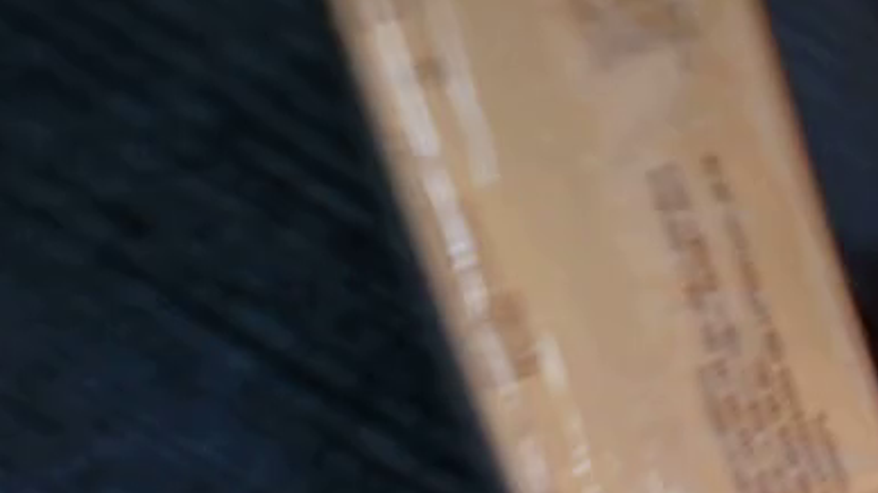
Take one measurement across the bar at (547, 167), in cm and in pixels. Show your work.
Physical size ~ 5.9 cm
Edges: (409, 222), (782, 76)
Size in the image = sqrt((782 - 409)**2 + (222 - 76)**2) = 401 px
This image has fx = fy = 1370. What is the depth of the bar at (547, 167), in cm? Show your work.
Distance = focal length * physical size / size in the image = 1370 * 5.9 / 401 = 20.2 cm
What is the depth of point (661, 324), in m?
0.20
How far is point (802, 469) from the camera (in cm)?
20.5
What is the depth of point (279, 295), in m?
0.19
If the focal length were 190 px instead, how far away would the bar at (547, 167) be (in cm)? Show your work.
Distance = focal length * physical size / size in the image = 190 * 5.9 / 401 = 2.8 cm
